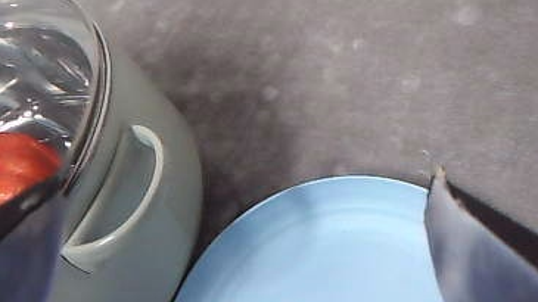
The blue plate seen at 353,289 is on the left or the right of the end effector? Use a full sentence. The lateral correction needed for the blue plate seen at 353,289 is to the right.
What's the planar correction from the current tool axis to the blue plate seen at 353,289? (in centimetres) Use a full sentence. To line the gripper up with the blue plate seen at 353,289 in its own frame, it should move 5.9 cm right and 17.5 cm down.
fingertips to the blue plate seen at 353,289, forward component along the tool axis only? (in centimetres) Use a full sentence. Ignoring sideways offset, the blue plate seen at 353,289 is ahead of the fingertips along the approach axis by 18.1 cm.
